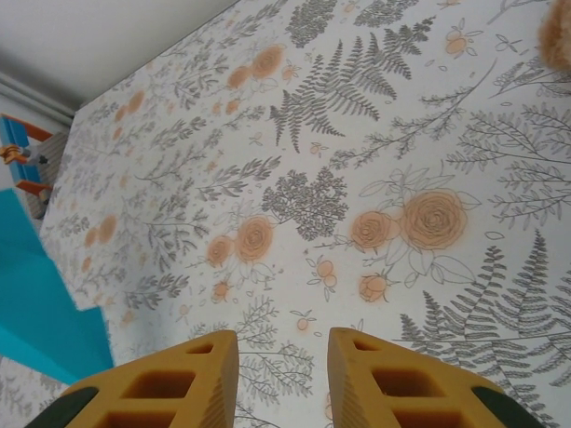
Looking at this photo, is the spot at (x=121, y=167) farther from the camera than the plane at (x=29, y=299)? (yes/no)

yes

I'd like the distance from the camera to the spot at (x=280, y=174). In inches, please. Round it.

around 13 inches

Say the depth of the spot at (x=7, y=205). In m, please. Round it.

around 0.28 meters

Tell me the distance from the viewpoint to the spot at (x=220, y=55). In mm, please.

around 448 millimeters

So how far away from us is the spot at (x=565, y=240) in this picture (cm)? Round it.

around 19 centimeters

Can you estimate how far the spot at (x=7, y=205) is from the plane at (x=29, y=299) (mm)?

around 75 millimeters

